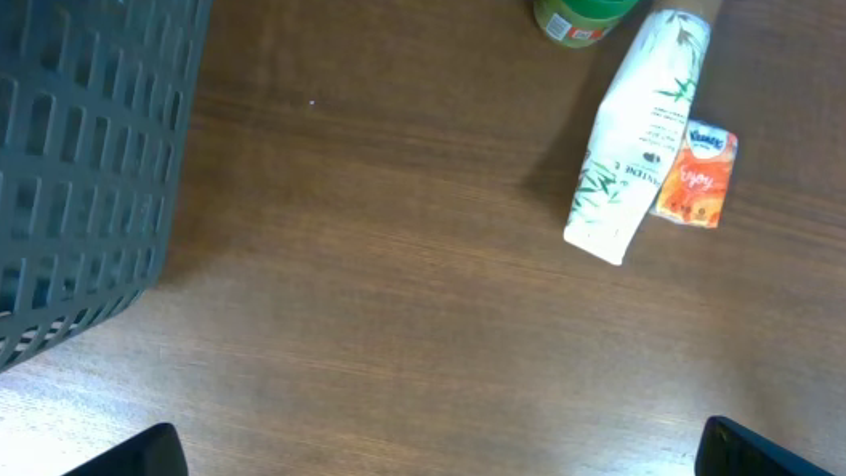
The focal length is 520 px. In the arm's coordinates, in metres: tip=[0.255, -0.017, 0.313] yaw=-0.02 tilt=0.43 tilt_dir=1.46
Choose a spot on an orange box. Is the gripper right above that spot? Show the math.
Orange box: pixel (691, 199)
Going straight down, the gripper lands at: (427, 297)
Error right in the image ≈ 0.202 m
Error up in the image ≈ 0.079 m
Image right, in the arm's axes = (cos(yaw), sin(yaw)) = (cos(-0.02), sin(-0.02)) = (1.000, -0.020)
Image up, in the arm's axes = (-sin(yaw), cos(yaw)) = (0.020, 1.000)
Move = error right * image right + error up * image up = 0.202 * (1.000, -0.020) + 0.079 * (0.020, 1.000) = (0.204, 0.075) m
Goal = tip + move = (0.255, -0.017) + (0.204, 0.075) = (0.459, 0.058) m
Distance to move = sqrt(0.204^2 + 0.075^2) = 0.217 m
Lined up (within 0.02 m)? 0.217 >= 0.02, so no
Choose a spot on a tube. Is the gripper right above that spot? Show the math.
Tube: pixel (648, 98)
Going straight down, the gripper lands at: (427, 297)
Error right in the image ≈ 0.162 m
Error up in the image ≈ 0.152 m
Image right, in the arm's axes = (cos(yaw), sin(yaw)) = (cos(-0.02), sin(-0.02)) = (1.000, -0.020)
Image up, in the arm's axes = (-sin(yaw), cos(yaw)) = (0.020, 1.000)
Move = error right * image right + error up * image up = 0.162 * (1.000, -0.020) + 0.152 * (0.020, 1.000) = (0.165, 0.149) m
Goal = tip + move = (0.255, -0.017) + (0.165, 0.149) = (0.420, 0.132) m
Distance to move = sqrt(0.165^2 + 0.149^2) = 0.222 m
Lined up (within 0.02 m)? 0.222 >= 0.02, so no
